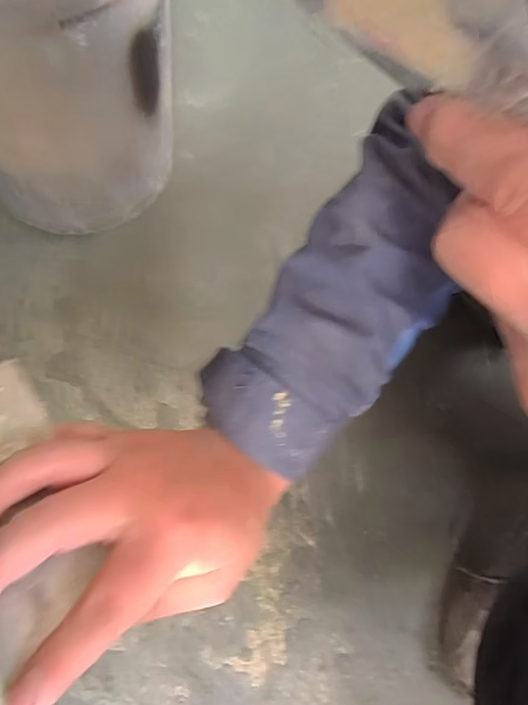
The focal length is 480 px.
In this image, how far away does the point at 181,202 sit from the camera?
64.5 centimetres

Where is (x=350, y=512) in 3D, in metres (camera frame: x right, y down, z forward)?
(0.088, 0.171, 0.533)

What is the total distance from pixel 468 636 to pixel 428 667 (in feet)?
0.176

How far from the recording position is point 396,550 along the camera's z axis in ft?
1.727

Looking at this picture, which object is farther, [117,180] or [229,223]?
[229,223]

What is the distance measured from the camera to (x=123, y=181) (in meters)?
0.566

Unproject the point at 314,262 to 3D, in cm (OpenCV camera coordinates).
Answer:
(2.7, -5.2, 27.9)

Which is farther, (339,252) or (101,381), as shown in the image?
(101,381)

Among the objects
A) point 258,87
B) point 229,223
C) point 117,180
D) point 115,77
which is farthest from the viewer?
point 258,87

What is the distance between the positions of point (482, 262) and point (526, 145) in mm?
29

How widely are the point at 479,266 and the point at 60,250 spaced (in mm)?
592

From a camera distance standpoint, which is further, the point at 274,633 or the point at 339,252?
the point at 274,633

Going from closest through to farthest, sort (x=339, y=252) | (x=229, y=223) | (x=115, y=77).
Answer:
(x=339, y=252) → (x=115, y=77) → (x=229, y=223)

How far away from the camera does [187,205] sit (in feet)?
2.112

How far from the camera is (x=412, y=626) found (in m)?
0.503

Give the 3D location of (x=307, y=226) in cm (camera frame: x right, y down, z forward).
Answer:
(5.3, -17.1, 64.9)

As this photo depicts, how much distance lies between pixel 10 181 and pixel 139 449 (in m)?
0.458

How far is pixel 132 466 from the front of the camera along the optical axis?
212 mm

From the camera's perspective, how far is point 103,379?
0.554 metres

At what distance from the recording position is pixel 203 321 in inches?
23.45

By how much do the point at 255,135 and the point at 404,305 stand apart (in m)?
0.546

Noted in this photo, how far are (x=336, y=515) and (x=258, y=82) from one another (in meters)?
0.645

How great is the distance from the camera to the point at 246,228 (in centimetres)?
64.7
